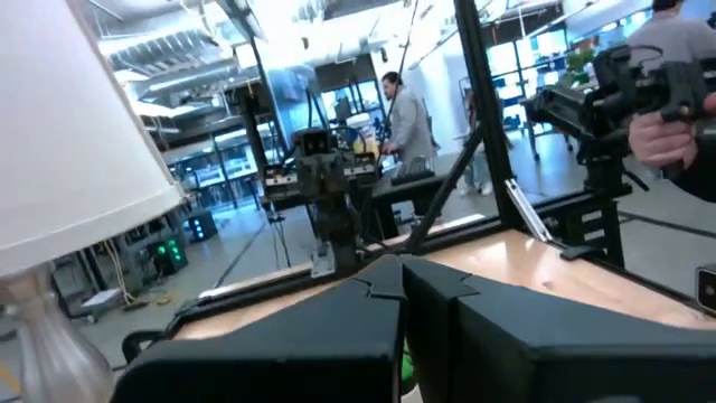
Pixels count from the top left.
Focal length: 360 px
> Need depth of the spot at (116, 294) from the camera.
A. 3.50 metres
B. 2.06 metres
A
> Let me check the distance from the spot at (198, 275) to the spot at (571, 215).
A. 3.51 metres
B. 5.68 metres
A
> Pick the farther one: the spot at (366, 252) or the spot at (421, 68).
A. the spot at (421, 68)
B. the spot at (366, 252)
A
> Give the depth of the spot at (73, 300) relative to the camera.
A. 3.57 metres
B. 2.17 metres
C. 0.80 metres
D. 1.32 metres
A
> I want to know how far the spot at (198, 275) is from the camera.
A. 3.55 metres
B. 0.78 metres
C. 0.37 metres
D. 1.66 metres
A
> Kindly provide the distance between the spot at (525, 46) and the spot at (116, 294).
A. 15.39 metres
B. 8.82 metres
C. 5.05 metres
C
> What's the camera depth reading for the spot at (525, 46)?
A. 6.27 metres
B. 4.08 metres
B
> Using depth, how far is the spot at (366, 252) from the spot at (73, 300)?
A. 4.09 metres
B. 1.16 metres
C. 2.18 metres
A
